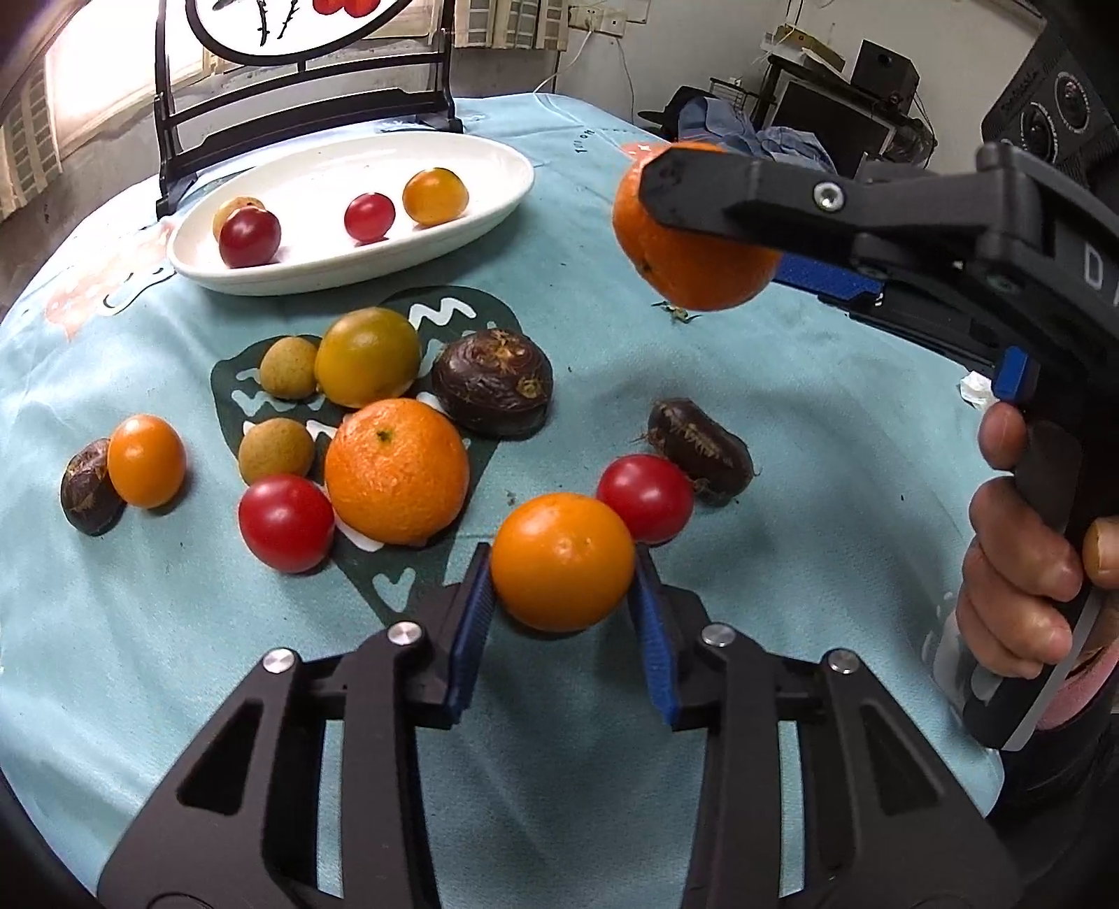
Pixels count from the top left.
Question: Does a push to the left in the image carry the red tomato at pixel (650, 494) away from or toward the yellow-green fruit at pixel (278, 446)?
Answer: toward

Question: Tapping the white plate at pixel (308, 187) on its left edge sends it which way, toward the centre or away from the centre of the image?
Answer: toward the centre

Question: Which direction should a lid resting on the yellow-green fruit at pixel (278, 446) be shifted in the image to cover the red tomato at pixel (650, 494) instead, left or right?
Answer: right

